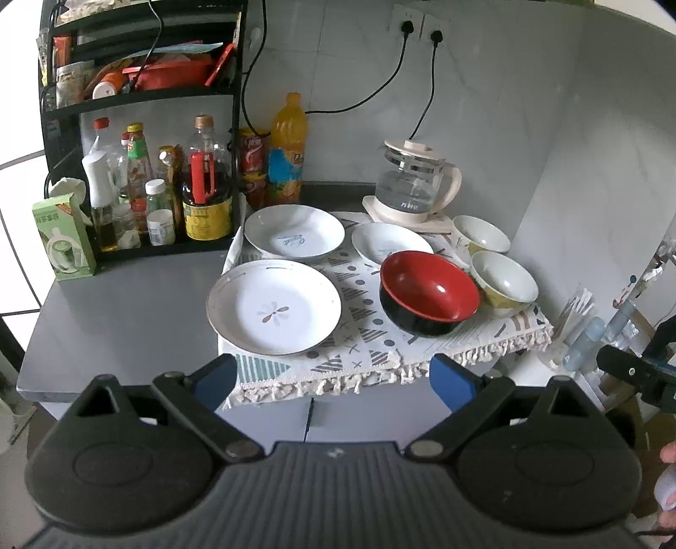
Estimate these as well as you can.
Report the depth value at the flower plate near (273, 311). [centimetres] Around 48.8 centimeters.
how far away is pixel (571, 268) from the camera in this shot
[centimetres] Looks like 98.7 centimeters.
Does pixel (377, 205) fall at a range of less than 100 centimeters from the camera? Yes.
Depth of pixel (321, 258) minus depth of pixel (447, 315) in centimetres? It's 11.5 centimeters farther away.
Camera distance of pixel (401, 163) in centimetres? Roughly 66.7 centimeters from the viewpoint.
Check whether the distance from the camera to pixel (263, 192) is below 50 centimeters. No.
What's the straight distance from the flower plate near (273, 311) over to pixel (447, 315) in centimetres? ~28.8 centimeters
